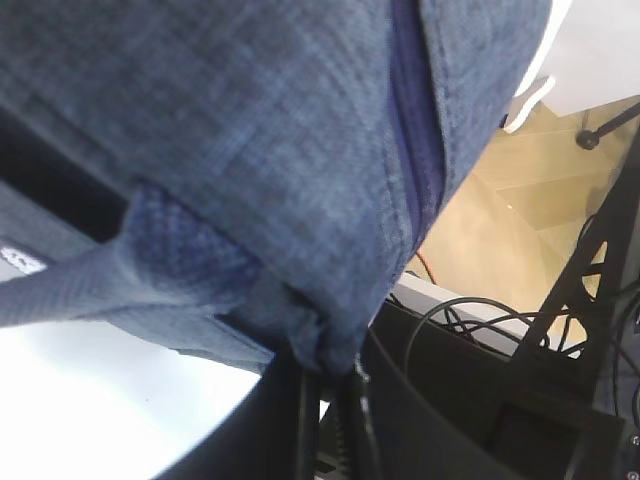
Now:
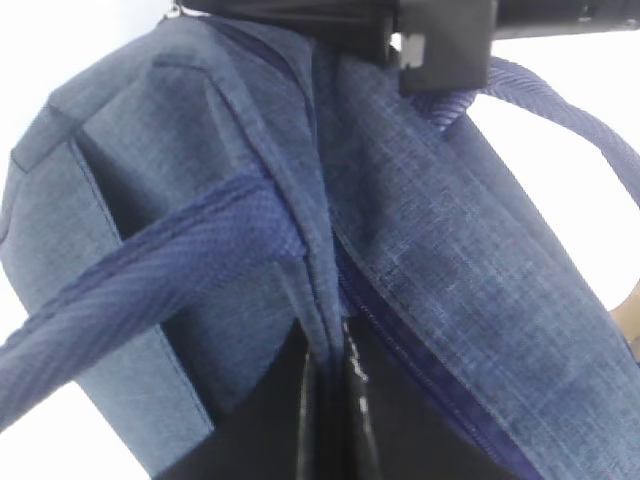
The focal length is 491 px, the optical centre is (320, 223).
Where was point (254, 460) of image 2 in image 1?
on the gripper
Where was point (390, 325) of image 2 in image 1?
moved
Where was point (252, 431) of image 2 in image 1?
on the gripper
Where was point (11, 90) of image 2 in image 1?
out of view
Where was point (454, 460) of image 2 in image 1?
on the gripper
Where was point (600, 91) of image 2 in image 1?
out of view
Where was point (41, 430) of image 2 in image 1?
out of view
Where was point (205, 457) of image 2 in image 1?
on the gripper
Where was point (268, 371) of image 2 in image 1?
on the gripper
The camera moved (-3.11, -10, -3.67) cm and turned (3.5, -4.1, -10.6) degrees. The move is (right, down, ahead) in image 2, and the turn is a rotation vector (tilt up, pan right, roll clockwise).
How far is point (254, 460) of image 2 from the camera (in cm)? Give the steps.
Match in image 1: it moves with the camera, so can't triangulate
Estimated depth ≈ 6.4 cm
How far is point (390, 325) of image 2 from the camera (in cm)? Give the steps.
Match in image 1: it moved, so can't triangulate
Estimated depth ≈ 11.2 cm
